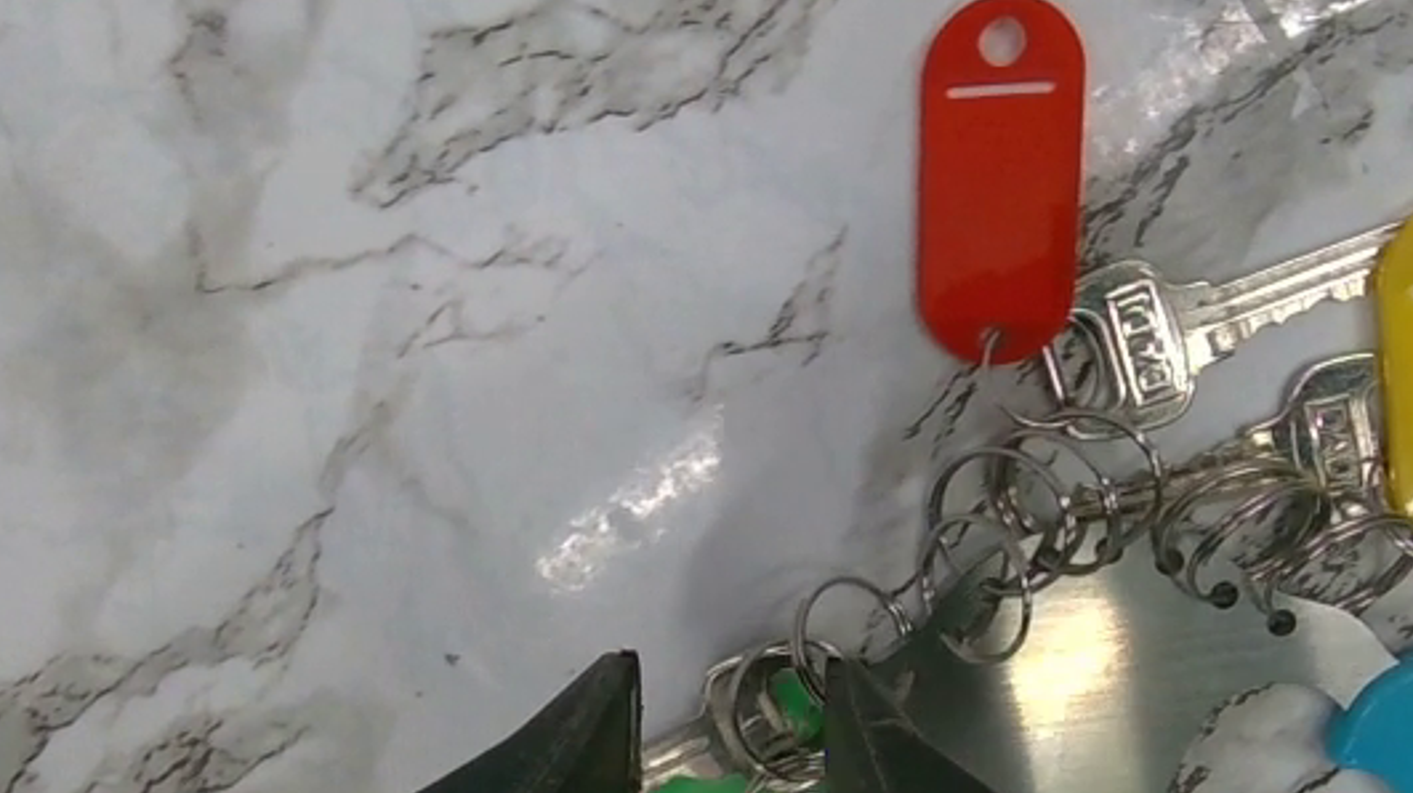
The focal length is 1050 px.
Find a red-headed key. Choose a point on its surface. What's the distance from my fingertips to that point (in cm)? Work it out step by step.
Where the fingertips would meet: at (728, 679), depth ≈ 14.9 cm
Red-headed key: at (1007, 62), depth ≈ 14.2 cm
Ahead = object depth - fingertip depth = 14.2 - 14.9 = -0.7 cm
Right of the fingertips ≈ 3.8 cm
Down from the fingertips ≈ -8.5 cm
Total distance = √(ahead² + right² + down²) = √((-0.7)² + 3.8² + (-8.5)²) = 9.3 cm
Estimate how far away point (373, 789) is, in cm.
18.9
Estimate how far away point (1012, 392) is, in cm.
15.6
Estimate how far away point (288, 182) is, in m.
0.161
